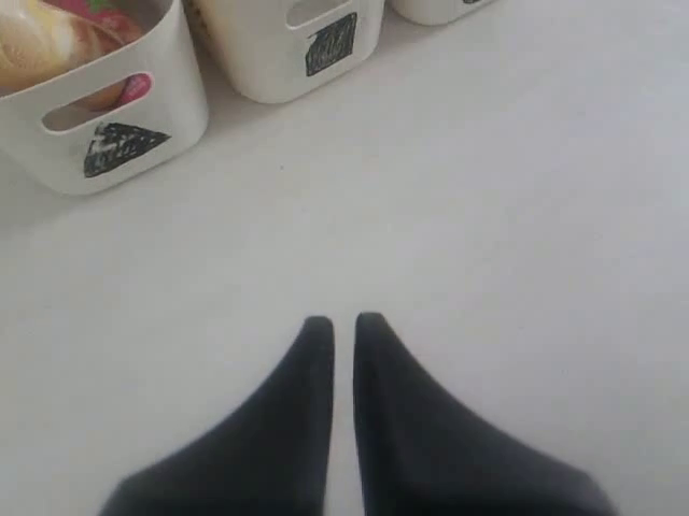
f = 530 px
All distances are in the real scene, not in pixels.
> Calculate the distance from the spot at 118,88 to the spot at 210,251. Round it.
Approx. 14 centimeters.
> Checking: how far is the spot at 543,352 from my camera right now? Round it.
Approx. 40 centimeters.
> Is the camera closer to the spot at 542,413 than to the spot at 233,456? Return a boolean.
False
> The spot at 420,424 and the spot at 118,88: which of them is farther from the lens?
The spot at 118,88.
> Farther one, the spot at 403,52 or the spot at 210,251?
The spot at 403,52.
